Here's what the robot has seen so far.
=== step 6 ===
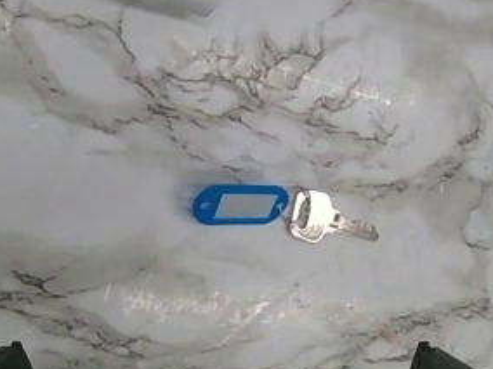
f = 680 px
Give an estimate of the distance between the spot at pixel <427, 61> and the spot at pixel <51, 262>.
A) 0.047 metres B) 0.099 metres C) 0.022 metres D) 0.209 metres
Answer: D
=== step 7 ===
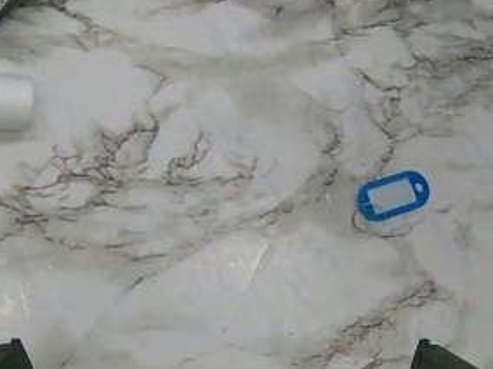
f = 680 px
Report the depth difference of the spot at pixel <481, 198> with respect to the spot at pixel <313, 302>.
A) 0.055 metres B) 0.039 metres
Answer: A
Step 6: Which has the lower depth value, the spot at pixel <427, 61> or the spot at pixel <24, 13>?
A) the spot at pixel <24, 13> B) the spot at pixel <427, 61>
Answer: A
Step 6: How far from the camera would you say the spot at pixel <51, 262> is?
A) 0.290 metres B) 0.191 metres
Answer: A
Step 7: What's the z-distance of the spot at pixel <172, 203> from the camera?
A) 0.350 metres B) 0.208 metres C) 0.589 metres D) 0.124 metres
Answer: A
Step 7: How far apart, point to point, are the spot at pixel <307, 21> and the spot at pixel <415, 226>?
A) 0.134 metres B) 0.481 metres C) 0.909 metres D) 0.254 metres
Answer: A
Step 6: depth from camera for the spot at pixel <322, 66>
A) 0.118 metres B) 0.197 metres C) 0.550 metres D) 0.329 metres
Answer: D
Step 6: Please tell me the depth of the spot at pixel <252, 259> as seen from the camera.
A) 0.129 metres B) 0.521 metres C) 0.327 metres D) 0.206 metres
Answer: C
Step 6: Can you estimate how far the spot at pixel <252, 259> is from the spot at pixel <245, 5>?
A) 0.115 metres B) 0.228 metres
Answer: A
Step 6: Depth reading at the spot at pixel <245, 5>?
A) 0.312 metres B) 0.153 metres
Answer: A
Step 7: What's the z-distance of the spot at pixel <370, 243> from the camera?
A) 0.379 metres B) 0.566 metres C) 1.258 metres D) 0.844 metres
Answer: A
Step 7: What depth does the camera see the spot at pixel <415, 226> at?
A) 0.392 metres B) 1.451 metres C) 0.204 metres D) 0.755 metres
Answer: A
